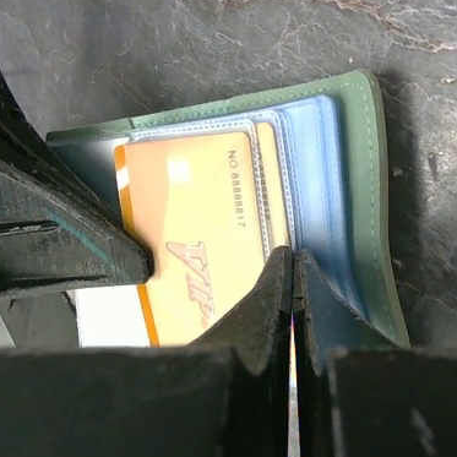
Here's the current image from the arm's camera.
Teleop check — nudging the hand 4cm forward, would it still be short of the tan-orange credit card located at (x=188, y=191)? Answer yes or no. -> No.
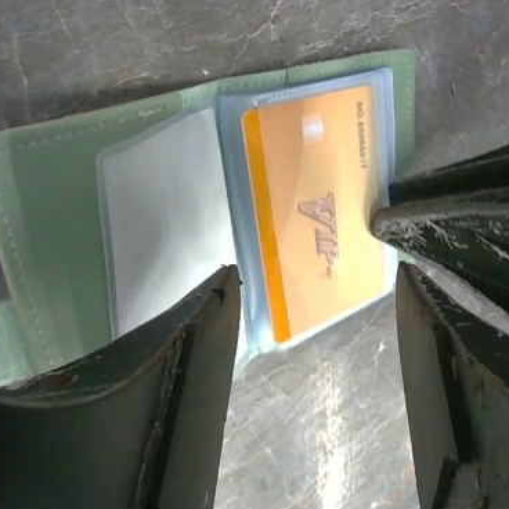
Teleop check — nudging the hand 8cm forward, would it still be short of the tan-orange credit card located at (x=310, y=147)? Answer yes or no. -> No.
